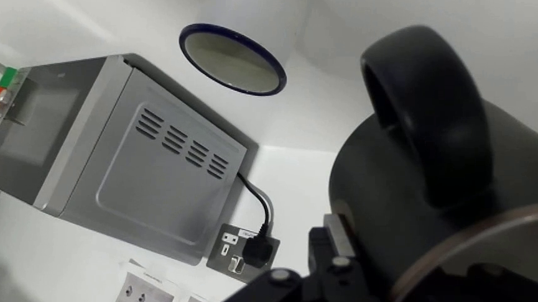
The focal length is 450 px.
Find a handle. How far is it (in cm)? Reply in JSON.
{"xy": [417, 79], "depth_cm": 11.8}
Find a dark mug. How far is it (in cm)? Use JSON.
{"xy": [459, 192], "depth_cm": 12.2}
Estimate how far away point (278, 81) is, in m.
0.348
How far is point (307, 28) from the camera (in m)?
0.409
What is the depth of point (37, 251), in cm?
102.0
